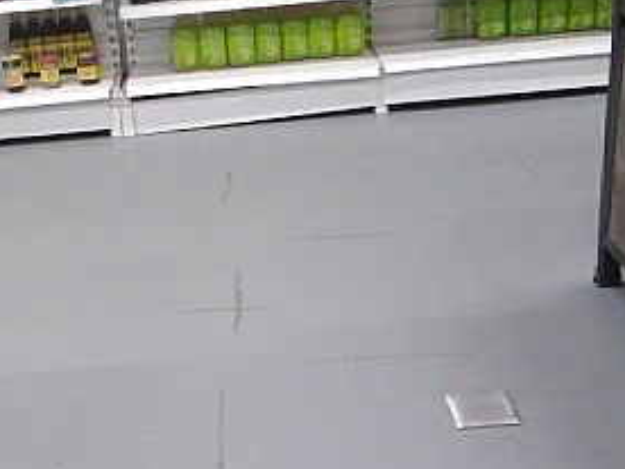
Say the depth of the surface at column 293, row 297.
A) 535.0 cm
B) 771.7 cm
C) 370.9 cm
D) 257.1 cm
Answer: D
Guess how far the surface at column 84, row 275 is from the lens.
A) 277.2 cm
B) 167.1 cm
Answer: A
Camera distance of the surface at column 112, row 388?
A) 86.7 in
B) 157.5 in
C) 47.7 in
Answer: A
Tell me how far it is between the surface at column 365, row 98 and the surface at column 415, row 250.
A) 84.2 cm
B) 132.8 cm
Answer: B
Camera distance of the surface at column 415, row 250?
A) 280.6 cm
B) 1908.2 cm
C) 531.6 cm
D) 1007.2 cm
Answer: A
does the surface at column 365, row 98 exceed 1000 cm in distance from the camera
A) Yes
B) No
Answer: B
